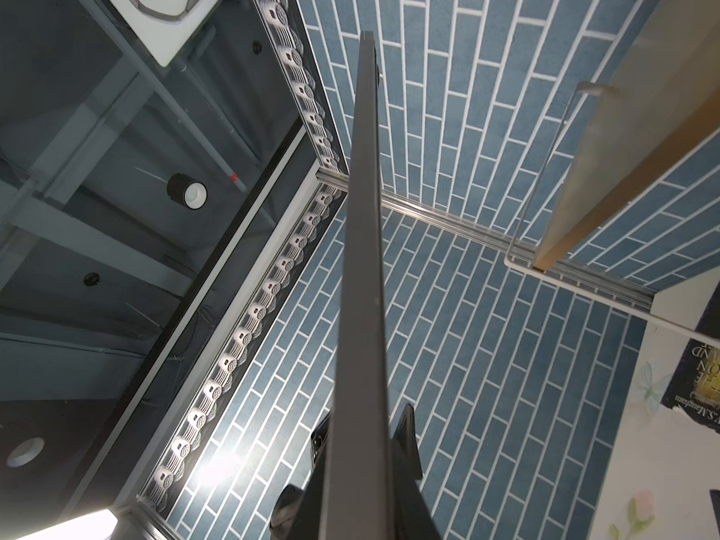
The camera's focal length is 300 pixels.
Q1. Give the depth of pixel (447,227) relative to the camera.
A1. 34.4 inches.

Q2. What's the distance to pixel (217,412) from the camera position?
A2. 30.0 inches.

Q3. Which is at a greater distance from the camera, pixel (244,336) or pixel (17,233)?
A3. Pixel (17,233).

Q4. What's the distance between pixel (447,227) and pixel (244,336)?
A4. 24.9 inches.

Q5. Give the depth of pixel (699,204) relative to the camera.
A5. 20.4 inches.

